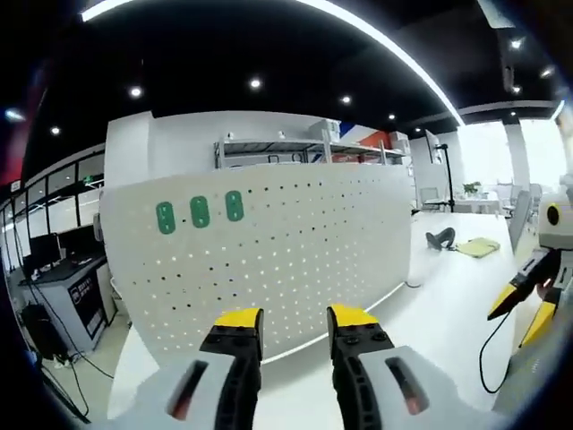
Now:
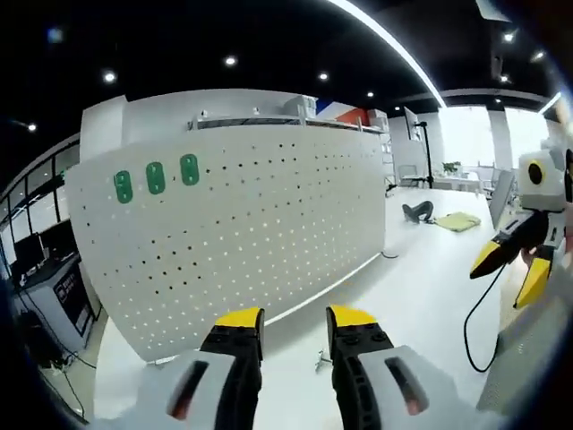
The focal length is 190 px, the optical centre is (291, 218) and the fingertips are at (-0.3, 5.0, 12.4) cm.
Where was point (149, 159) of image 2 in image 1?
[193, 193]
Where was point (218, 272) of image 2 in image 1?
[244, 296]
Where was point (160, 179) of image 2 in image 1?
[205, 213]
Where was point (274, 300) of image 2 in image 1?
[293, 324]
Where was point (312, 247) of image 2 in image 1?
[334, 273]
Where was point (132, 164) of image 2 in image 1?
[176, 196]
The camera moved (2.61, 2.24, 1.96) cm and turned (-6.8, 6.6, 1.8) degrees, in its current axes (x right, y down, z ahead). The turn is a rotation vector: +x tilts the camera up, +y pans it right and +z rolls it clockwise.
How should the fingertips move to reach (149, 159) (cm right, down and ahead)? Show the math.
Match in image 1: (193, 193)
Lens distortion: too large to triangulate
Depth ≈ 19.5 cm
Right of the camera ≈ -19.4 cm
Down from the camera ≈ -8.0 cm
From the fingertips = (right, down, depth) - fingertips = (-19.4, -8.0, 19.5) - (-0.3, 5.0, 12.4) = (-19.1, -13.0, 7.1) cm
Between the fingers? no
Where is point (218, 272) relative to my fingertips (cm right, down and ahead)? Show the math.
Match in image 1: (244, 296)
Lens distortion: too large to triangulate
Depth ≈ 27.7 cm
Right of the camera ≈ -11.5 cm
Down from the camera ≈ 8.5 cm
From the fingertips = (right, down, depth) - fingertips = (-11.5, 8.5, 27.7) - (-0.3, 5.0, 12.4) = (-11.2, 3.5, 15.3) cm
Between the fingers? no
